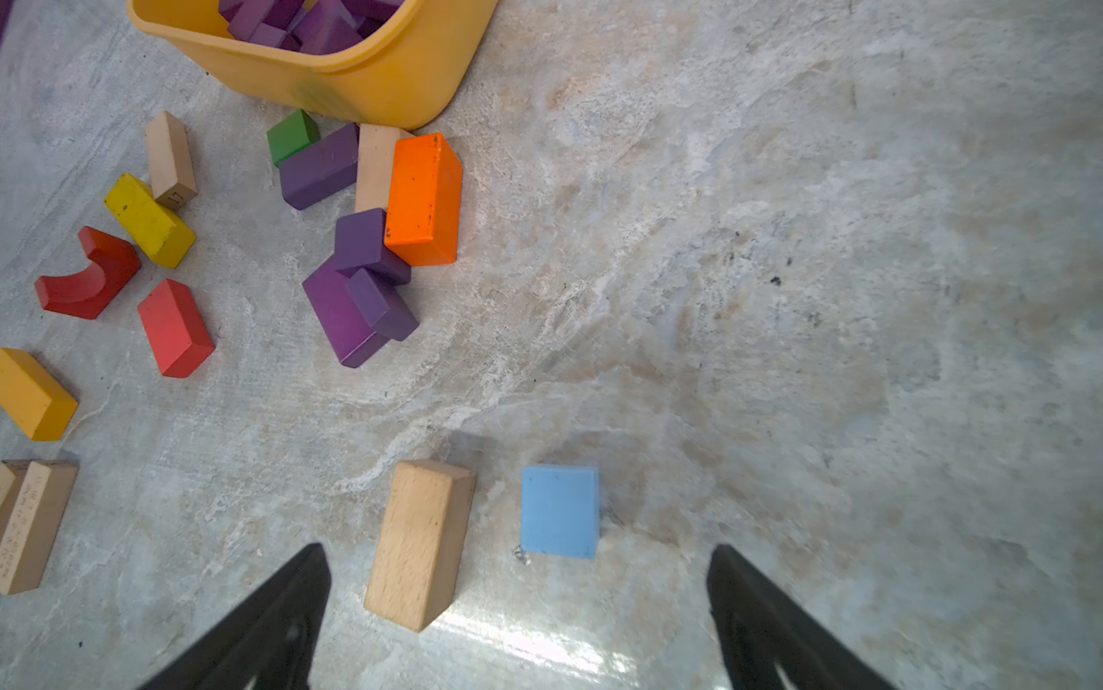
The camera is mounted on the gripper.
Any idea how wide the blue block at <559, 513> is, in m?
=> The true width of the blue block at <559, 513> is 0.036 metres.
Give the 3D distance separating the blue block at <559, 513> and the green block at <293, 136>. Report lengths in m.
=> Measured point to point, the blue block at <559, 513> and the green block at <293, 136> are 0.305 metres apart.
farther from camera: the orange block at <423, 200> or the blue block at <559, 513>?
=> From the camera's viewpoint, the farther of the orange block at <423, 200> and the blue block at <559, 513> is the orange block.
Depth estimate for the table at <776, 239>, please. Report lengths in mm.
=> Looking through the camera, the table at <776, 239> is about 203 millimetres away.
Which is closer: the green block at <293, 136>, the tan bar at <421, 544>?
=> When the green block at <293, 136> and the tan bar at <421, 544> are compared by distance to the camera, the closer is the tan bar.
